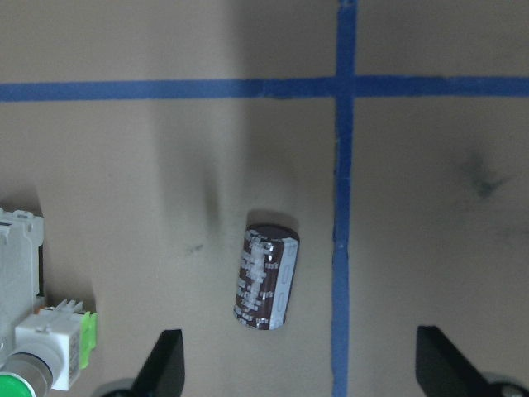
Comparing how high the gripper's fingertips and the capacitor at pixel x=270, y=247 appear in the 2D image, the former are lower.
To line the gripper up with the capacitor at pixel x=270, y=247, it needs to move 0.010 metres to the left.
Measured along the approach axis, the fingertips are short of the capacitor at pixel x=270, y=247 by 0.038 metres.
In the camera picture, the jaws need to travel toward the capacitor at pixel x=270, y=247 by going up.
